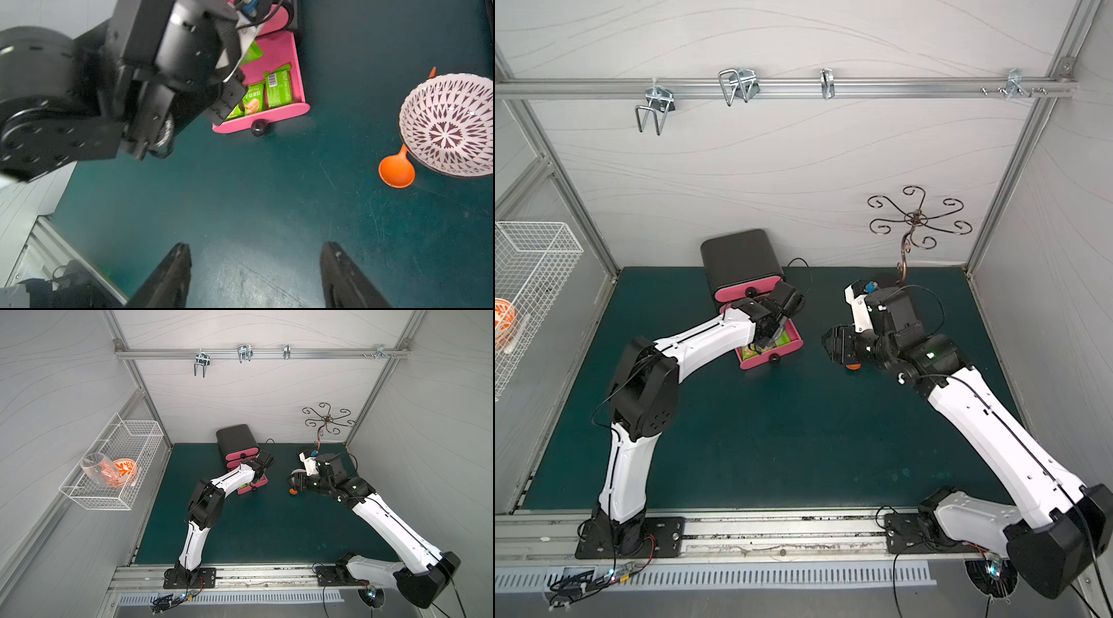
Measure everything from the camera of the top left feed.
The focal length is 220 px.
Q: What's the distance from my viewpoint to the patterned bowl at [408, 144]?
A: 0.281 m
Q: How far is the patterned bowl at [408, 144] located from the spot at pixel [134, 11]?
A: 0.319 m
Q: Any idea how far the spot at pixel [8, 86] is from the spot at pixel [308, 202]?
A: 0.338 m
Q: How far back is the spot at pixel [341, 150] relative to the spot at pixel [134, 11], as seen by the camera?
A: 0.228 m
